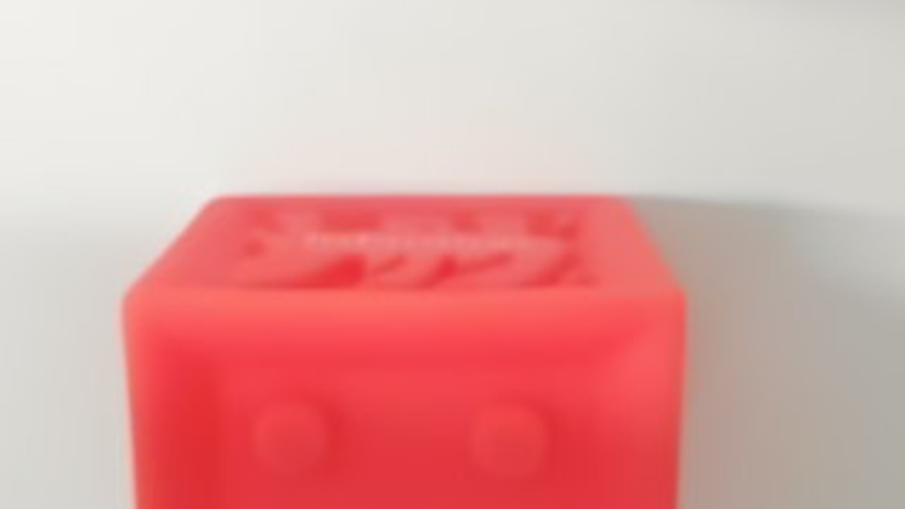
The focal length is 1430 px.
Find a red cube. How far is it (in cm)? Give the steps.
Pixel: (408, 402)
Edges: (139, 492), (674, 492)
Span in pixels = 674 - 139 = 535 px
True span ≈ 5.3 cm
Distance = focal length × true span / span in pixels = 1430 × 5.3 / 535 = 14.2 cm
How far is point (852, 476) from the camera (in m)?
0.192
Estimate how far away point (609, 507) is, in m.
0.145
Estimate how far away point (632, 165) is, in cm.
18.0
